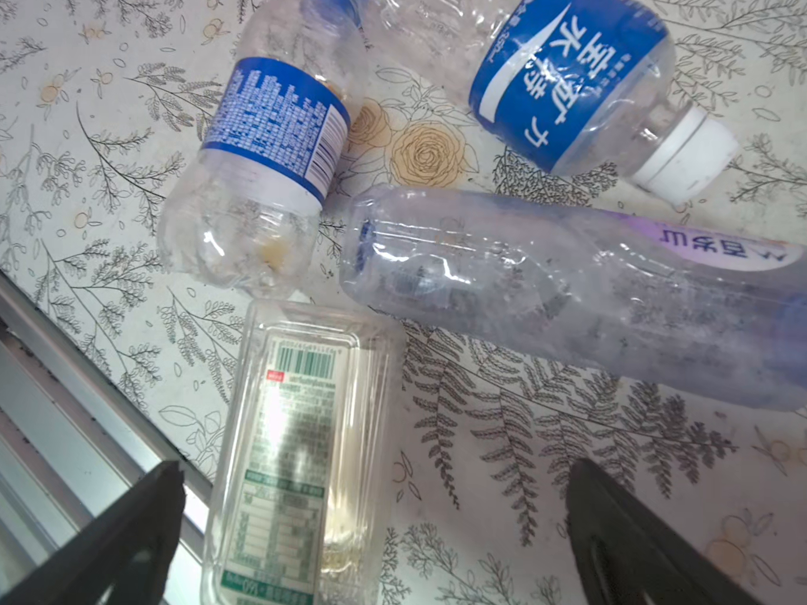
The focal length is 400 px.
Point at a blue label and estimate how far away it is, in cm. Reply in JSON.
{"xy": [577, 36], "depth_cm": 13.9}
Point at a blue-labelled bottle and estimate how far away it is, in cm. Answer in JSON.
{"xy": [533, 43], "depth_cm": 14.5}
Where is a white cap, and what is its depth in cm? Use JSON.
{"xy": [690, 156], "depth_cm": 14.1}
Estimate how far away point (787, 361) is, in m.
0.126
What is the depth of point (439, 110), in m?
0.211
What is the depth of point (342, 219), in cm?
20.7
